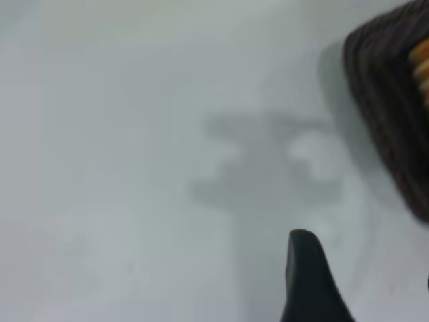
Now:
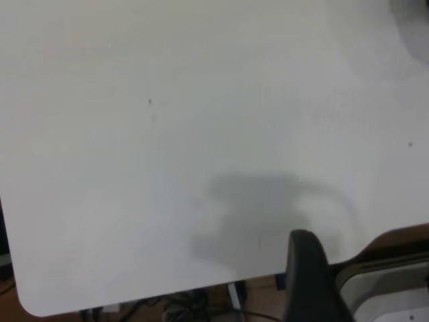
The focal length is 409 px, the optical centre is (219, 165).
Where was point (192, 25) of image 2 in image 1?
[157, 191]
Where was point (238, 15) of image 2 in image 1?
[201, 178]
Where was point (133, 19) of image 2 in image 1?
[97, 191]
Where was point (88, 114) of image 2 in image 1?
[67, 289]
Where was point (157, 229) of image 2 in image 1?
out of view
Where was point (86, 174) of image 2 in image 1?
out of view
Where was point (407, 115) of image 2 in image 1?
[382, 264]
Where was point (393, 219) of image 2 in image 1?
out of view
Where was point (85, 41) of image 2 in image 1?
[52, 217]
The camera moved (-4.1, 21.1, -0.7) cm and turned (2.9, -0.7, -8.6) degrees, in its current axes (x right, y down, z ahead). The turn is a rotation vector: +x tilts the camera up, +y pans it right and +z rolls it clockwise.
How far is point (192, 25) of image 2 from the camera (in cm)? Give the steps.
Same point in image 1: (157, 191)
Lens distortion: small
Without the rotation = (157, 191) rotated by (-2.9, 0.7, 8.6) degrees = (157, 202)
Shift in y = 202 - 25 = 177 px
Pixels from centre = 202 - 165 = 37 px
Depth = (focal length * move down - pixels from centre * move ahead) / shift = (409 * 21.1 - 37 * (-0.7)) / 177 = (8629.9 - (-25.9)) / 177 = 8655.8 / 177 = 48.9 cm
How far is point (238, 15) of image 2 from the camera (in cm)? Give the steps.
Same point in image 1: (201, 178)
Lens distortion: small
Without the rotation = (201, 178) rotated by (-2.9, 0.7, 8.6) degrees = (203, 196)
Shift in y = 196 - 15 = 181 px
Pixels from centre = 196 - 165 = 31 px
Depth = (focal length * move down - pixels from centre * move ahead) / shift = (409 * 21.1 - 31 * (-0.7)) / 181 = (8629.9 - (-21.7)) / 181 = 8651.6 / 181 = 47.8 cm
